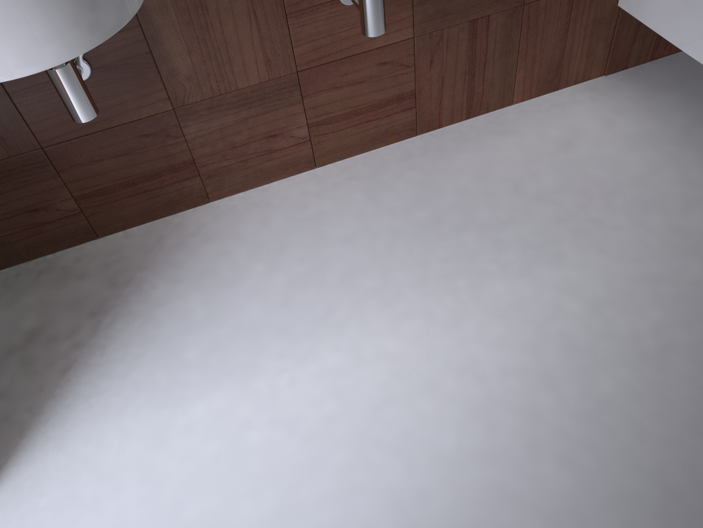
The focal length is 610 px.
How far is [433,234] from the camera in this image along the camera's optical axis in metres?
1.55

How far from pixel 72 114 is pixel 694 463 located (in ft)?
4.47

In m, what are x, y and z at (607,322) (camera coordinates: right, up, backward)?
(0.56, -0.13, -1.33)

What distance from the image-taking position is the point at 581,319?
1.35 meters

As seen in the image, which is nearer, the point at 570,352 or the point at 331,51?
the point at 570,352

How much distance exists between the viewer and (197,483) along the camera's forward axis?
120 cm

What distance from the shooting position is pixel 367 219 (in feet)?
5.28

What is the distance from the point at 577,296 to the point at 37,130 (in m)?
1.29

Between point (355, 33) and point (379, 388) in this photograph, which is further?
point (355, 33)

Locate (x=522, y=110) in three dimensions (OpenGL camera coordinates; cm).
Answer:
(52, 46, -183)

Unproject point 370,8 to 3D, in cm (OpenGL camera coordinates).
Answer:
(4, 53, -126)

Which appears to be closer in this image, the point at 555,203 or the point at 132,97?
the point at 132,97

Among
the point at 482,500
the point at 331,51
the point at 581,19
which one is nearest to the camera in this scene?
the point at 482,500

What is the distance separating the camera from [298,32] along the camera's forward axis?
1.44 m

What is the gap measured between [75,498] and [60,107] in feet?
2.75

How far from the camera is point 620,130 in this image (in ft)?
5.66

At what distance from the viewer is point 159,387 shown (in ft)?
4.43

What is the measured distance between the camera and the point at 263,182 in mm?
1729

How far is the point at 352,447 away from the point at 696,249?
0.93 metres

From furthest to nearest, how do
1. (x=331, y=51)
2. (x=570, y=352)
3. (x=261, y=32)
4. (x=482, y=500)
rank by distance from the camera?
1. (x=331, y=51)
2. (x=261, y=32)
3. (x=570, y=352)
4. (x=482, y=500)

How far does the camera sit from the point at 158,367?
1.38 metres

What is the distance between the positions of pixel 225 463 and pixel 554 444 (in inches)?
25.5

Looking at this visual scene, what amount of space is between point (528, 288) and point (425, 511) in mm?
567
